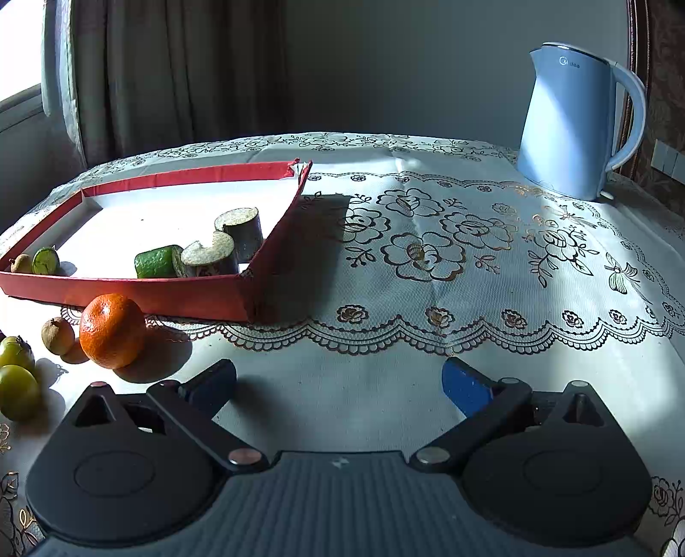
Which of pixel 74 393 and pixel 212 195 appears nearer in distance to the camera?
pixel 74 393

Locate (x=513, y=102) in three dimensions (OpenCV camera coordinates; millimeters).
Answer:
(661, -691, 934)

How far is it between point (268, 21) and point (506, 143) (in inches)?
41.63

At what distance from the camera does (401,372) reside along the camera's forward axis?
0.16 m

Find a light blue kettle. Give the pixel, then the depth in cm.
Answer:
(574, 120), 31.3 cm

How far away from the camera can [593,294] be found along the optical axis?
0.655 ft

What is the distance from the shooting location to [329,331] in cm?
17.9

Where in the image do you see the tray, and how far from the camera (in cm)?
[274,240], 20.6 cm

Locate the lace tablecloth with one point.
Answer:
[471,257]

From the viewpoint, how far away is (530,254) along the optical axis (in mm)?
242

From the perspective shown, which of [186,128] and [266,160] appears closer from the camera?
[266,160]

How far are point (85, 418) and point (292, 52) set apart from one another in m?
1.38

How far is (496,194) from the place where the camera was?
342 millimetres

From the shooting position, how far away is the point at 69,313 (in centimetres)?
18.8

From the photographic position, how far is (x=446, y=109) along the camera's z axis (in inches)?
40.72

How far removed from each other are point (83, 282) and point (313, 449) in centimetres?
18.2

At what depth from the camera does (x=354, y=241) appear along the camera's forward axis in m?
0.25

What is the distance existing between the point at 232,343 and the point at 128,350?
0.06 m

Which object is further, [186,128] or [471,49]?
[471,49]

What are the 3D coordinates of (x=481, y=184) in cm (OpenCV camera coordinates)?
(18.3, -12.9, 36.7)
